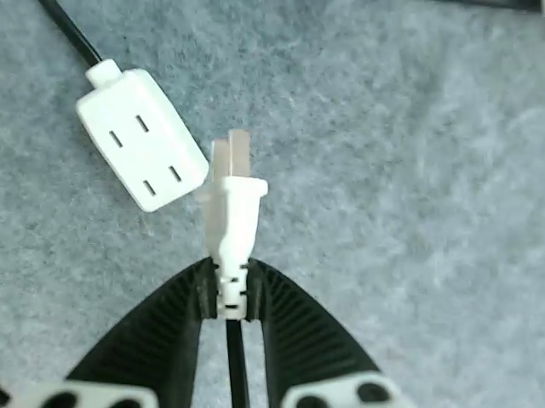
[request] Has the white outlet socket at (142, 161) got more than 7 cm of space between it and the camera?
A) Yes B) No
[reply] A)
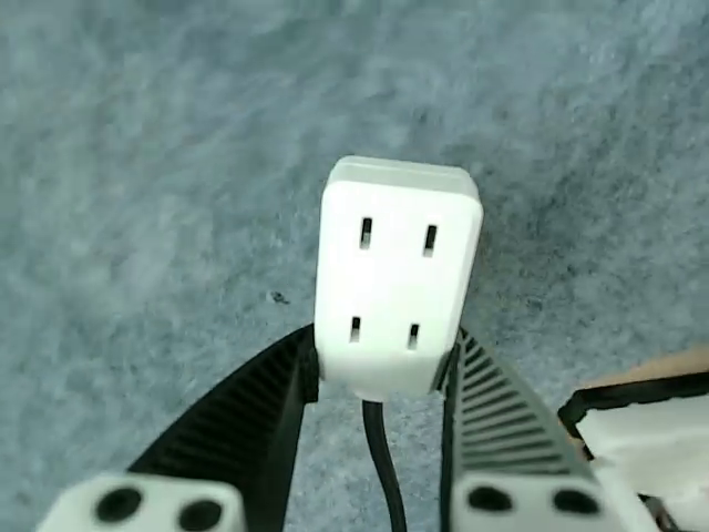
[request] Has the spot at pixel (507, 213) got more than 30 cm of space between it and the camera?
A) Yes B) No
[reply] B)
